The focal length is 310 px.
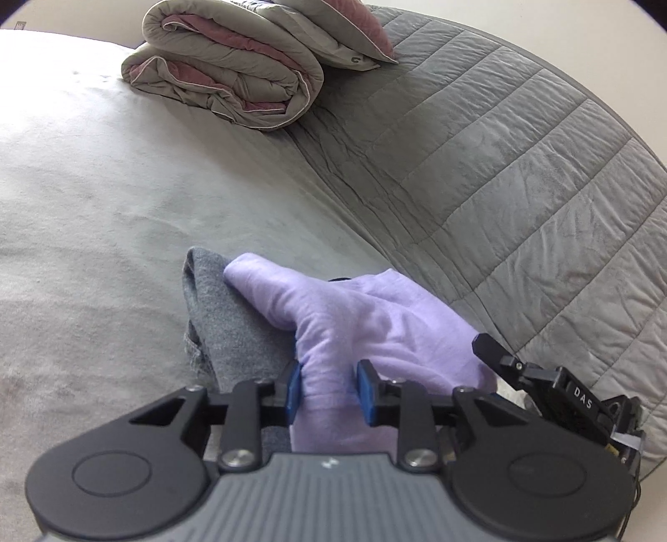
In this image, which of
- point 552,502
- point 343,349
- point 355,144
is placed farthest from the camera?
point 355,144

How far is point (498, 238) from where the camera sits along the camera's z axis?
50.5 centimetres

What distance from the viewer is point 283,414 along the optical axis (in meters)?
0.098

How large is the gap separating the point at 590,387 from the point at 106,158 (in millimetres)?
775

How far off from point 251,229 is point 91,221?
193mm

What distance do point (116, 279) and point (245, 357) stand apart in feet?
0.428

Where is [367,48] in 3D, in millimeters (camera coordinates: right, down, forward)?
(105, -669, 659)

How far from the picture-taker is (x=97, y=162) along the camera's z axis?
26.0 centimetres

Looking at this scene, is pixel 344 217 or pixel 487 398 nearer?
pixel 487 398

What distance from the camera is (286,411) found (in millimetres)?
98

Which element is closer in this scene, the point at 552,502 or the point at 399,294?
the point at 552,502

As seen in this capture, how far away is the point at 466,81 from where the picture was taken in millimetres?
589

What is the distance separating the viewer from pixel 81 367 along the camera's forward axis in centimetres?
14.2

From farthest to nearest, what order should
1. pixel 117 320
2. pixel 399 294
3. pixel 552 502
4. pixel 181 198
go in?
pixel 181 198 → pixel 399 294 → pixel 117 320 → pixel 552 502

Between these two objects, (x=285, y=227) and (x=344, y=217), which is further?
(x=344, y=217)

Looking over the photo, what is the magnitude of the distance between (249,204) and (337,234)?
16.3 cm

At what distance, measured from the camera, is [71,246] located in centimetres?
18.5

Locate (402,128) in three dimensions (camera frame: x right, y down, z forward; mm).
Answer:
(172, -390, 653)

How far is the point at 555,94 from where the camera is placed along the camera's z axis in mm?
464

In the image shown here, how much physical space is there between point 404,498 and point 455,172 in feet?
2.102

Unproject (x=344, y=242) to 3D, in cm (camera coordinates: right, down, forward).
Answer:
(2.4, -8.1, 50.3)

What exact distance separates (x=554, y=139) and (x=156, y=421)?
2.444 feet

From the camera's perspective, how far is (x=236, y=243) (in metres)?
0.329
